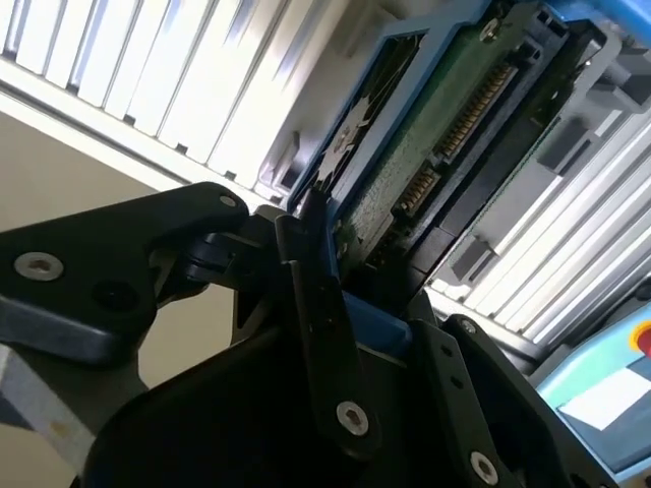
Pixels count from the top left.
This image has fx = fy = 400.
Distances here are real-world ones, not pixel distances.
Next, the distance between the spot at column 160, row 71 and the spot at column 606, row 72. No need to be exact.
Around 30 cm.
how far between the spot at column 148, row 67 and the spot at column 110, row 364
No need to be exact.
Around 27 cm.
Distance between the spot at column 32, row 243 and the spot at column 444, row 283 please
No need to be exact.
Around 34 cm.
The spot at column 444, row 283 is how far from the camera? No need to be exact.
Around 37 cm.
Of the spot at column 374, row 187 and the spot at column 606, row 72, which sits deeper in the scene?
The spot at column 606, row 72.
What distance separates the spot at column 148, row 67 from the camera? No need to be exact.
Around 28 cm.
Tell me how far into the scene the spot at column 32, row 243 sits, measured from the camera. No need to be exact.
Around 7 cm.
